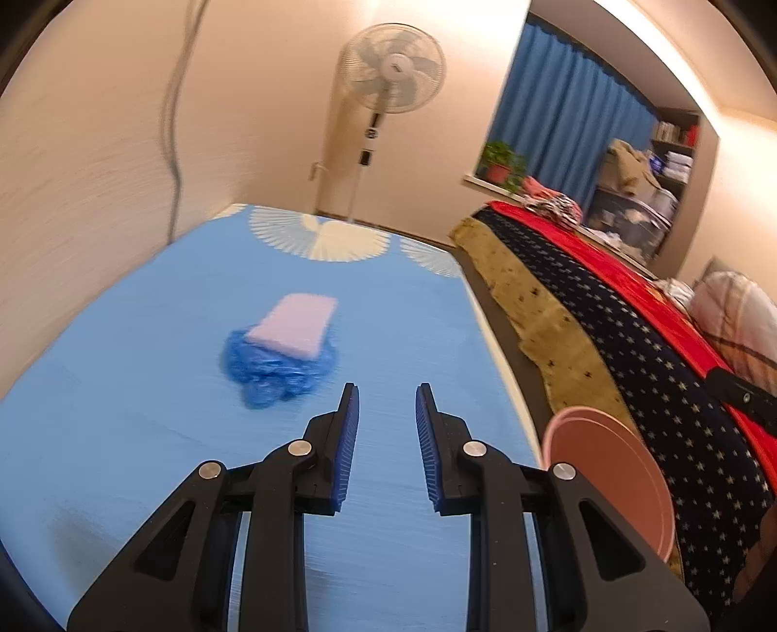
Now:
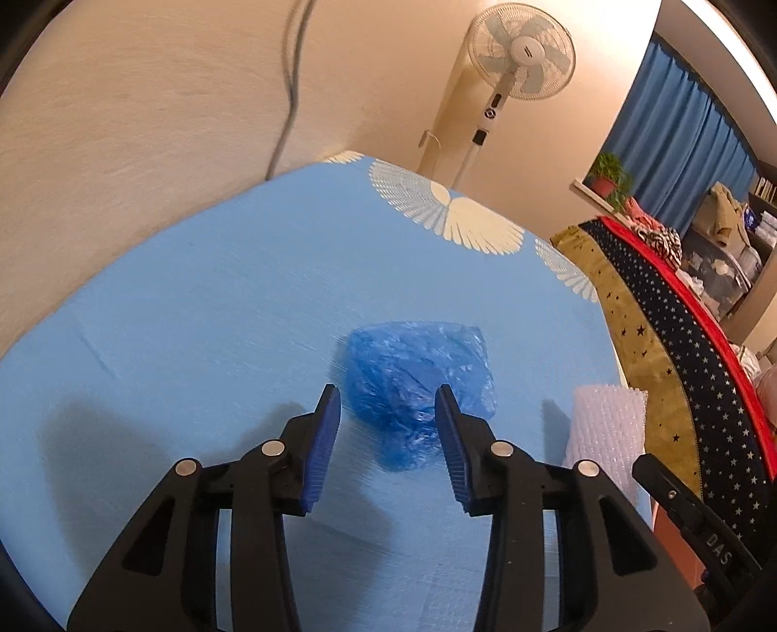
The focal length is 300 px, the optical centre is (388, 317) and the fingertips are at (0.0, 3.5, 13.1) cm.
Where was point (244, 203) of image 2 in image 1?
[150, 270]
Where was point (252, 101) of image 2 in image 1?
[146, 187]
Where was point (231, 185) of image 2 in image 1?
[139, 256]
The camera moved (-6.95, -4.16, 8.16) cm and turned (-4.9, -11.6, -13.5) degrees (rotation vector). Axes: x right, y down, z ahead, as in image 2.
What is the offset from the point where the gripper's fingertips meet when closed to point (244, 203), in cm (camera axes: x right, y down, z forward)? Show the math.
In image 1: (150, 270)
Lens distortion: too large to triangulate
Estimated depth ≈ 24.1 cm
Right of the camera ≈ -13.4 cm
Down from the camera ≈ -10.6 cm
From the fingertips = (right, down, depth) - fingertips = (-13.4, -10.6, 24.1) - (0.0, 3.5, 13.1) = (-13.4, -14.1, 11.0) cm
If I closed now, would that point be between the fingertips? no
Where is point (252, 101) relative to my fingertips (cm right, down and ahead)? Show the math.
In image 1: (146, 187)
Lens distortion: too large to triangulate
Estimated depth ≈ 19.7 cm
Right of the camera ≈ -12.3 cm
Down from the camera ≈ -19.5 cm
From the fingertips = (right, down, depth) - fingertips = (-12.3, -19.5, 19.7) - (0.0, 3.5, 13.1) = (-12.3, -23.0, 6.6) cm
If I closed now, would that point be between the fingertips? no
